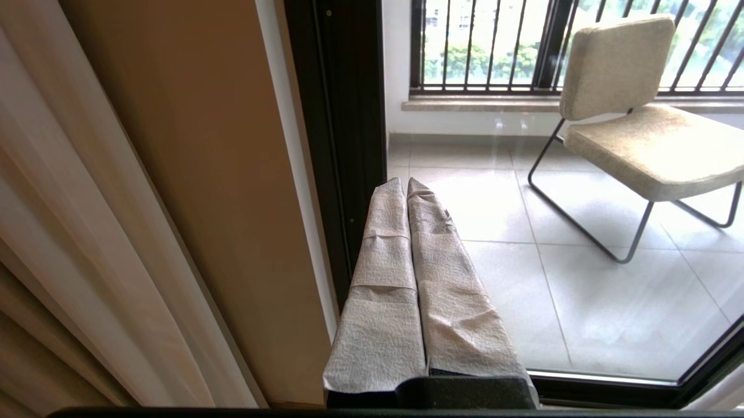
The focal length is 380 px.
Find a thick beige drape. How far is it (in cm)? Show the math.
Location: (91, 251)
Endpoints: (8, 266), (153, 191)
Apparent span = sqrt((153 - 8)**2 + (266 - 191)**2) = 163 px
Actual span ~ 22.6 cm
Distance from the camera = focal length * actual span / apparent span = 380 * 22.6 / 163 = 52.7 cm
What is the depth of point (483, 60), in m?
1.998
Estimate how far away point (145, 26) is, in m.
0.439
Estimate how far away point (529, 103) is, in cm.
200.5
